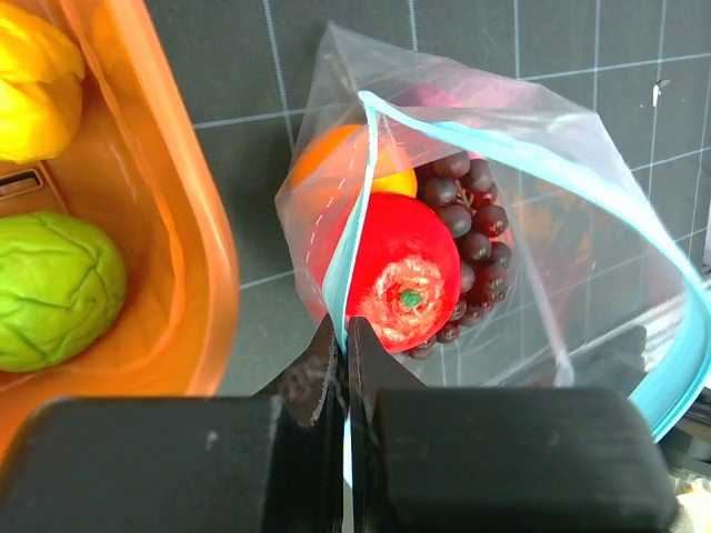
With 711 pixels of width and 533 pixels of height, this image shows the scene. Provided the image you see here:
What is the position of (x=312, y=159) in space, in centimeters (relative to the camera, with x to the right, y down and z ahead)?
(-2.4, -6.0, 24.1)

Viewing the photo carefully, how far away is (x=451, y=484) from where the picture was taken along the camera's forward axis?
0.098ft

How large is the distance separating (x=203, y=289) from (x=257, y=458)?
104 mm

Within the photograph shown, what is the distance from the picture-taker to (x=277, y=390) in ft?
0.272

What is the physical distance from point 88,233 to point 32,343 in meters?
0.051

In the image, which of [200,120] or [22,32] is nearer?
[22,32]

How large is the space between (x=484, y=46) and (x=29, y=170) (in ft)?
1.074

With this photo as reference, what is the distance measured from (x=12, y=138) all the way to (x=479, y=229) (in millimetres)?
239

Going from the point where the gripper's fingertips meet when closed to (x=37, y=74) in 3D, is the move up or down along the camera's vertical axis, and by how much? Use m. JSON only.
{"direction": "up", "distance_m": 0.092}

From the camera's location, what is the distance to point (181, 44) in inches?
9.94

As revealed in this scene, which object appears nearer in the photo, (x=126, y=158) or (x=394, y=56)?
(x=126, y=158)

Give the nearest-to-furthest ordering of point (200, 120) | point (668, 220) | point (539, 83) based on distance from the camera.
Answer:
point (200, 120)
point (539, 83)
point (668, 220)

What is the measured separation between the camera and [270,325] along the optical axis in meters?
0.320

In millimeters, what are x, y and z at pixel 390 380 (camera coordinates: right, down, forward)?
(7, 22, 86)

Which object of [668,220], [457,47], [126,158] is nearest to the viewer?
[126,158]

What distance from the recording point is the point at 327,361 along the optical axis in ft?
0.318

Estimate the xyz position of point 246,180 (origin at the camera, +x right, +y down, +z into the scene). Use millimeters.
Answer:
(-73, -59, 288)

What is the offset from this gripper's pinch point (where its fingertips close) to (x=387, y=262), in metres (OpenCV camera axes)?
(0.016, -0.021, 0.032)

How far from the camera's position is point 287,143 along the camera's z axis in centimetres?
29.5

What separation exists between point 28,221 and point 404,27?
268mm

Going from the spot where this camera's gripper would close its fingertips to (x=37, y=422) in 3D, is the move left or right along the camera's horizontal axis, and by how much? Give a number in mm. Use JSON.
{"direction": "left", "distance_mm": 21}

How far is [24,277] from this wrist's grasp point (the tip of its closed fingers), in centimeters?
13.0

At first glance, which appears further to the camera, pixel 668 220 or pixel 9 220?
pixel 668 220

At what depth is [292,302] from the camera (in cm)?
32.4

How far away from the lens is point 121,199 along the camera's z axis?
236 millimetres

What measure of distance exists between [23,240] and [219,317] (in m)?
0.108

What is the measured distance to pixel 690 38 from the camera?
18.58 inches
